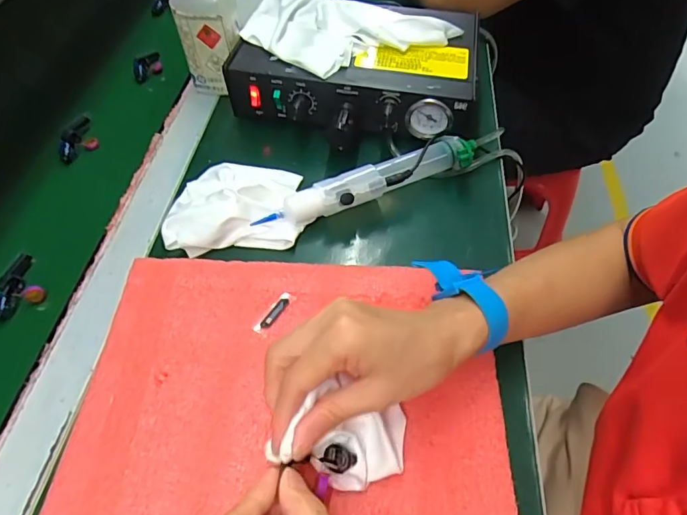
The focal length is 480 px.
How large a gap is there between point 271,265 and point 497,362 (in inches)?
7.07

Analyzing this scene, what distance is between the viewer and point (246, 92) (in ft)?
1.47

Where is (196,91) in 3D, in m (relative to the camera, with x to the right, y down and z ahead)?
(-0.153, -0.173, 0.501)

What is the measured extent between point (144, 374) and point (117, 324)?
0.150 ft

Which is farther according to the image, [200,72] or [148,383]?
[200,72]

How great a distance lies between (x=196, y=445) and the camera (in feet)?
0.98

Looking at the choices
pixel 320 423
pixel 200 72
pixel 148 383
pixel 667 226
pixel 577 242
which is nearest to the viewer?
pixel 320 423

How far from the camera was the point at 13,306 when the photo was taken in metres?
0.36

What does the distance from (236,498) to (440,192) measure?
11.40 inches

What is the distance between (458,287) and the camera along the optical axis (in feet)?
0.99

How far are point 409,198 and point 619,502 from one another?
0.879 feet

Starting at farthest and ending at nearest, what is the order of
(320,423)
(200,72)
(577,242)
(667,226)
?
(200,72), (577,242), (667,226), (320,423)

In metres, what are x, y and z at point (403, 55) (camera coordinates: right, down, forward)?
(0.057, -0.192, 0.443)

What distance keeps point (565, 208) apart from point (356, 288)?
0.89m

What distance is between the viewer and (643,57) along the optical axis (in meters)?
0.68

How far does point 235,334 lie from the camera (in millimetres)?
340

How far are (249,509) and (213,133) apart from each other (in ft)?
1.19

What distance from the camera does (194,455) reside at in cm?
29.6

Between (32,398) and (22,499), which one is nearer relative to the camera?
(22,499)

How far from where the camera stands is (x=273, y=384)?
0.857 ft

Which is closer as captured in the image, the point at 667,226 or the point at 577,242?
the point at 667,226

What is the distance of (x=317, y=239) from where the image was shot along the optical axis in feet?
1.41

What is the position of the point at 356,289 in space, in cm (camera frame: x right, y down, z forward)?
(1.0, 2.4, 35.9)
